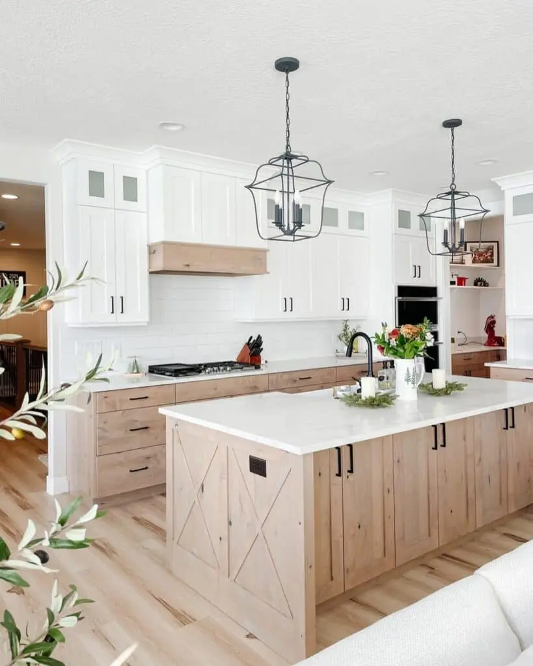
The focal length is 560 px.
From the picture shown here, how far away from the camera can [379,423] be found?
2553 mm

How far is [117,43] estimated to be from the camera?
260 centimetres

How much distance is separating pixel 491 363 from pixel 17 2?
4.74 metres

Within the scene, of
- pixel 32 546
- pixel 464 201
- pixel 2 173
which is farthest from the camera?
pixel 464 201

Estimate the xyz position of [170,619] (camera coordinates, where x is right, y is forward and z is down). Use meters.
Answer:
(-0.43, 2.54, 1.30)

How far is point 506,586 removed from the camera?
1.35 meters

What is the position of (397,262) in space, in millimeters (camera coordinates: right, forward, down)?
(1385, 5902, -744)

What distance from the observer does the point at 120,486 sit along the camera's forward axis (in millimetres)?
4035

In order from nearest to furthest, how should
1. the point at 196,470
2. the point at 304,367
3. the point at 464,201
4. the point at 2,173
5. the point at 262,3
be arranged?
1. the point at 262,3
2. the point at 196,470
3. the point at 2,173
4. the point at 304,367
5. the point at 464,201

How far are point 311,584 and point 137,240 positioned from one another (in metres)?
3.10

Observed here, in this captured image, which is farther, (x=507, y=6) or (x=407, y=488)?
(x=407, y=488)

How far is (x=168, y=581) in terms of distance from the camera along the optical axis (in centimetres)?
290

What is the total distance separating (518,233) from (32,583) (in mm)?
4958

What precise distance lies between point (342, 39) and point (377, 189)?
3.30m

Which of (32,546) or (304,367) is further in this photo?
(304,367)

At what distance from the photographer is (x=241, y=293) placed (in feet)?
17.5

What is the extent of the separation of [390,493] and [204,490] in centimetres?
92

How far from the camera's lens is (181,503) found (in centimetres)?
286

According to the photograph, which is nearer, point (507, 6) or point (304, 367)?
point (507, 6)

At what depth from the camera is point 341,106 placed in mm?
3438

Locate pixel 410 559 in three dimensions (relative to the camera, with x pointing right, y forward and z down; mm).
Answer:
(738, 2873, 1163)

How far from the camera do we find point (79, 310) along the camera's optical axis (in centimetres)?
421

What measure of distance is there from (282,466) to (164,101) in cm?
227
